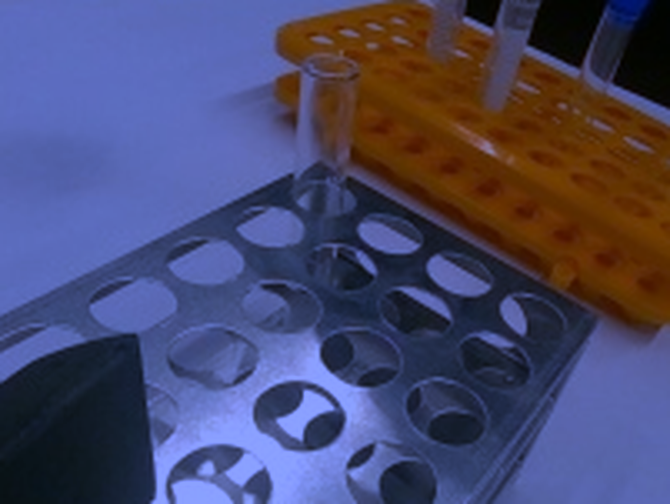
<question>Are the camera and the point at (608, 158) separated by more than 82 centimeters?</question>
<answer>no</answer>
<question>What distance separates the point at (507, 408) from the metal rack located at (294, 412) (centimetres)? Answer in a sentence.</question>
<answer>It comes to 4.9 centimeters.</answer>
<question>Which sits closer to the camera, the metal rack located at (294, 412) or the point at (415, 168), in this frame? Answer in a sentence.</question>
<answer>The nearer one is the metal rack located at (294, 412).</answer>
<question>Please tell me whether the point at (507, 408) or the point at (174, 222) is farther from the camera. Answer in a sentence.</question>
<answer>It's the point at (174, 222).</answer>
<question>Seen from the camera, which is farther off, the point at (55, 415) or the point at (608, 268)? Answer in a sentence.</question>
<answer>The point at (608, 268) is the more distant one.</answer>
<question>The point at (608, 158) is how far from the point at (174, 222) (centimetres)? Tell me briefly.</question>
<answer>approx 19.9 centimeters</answer>
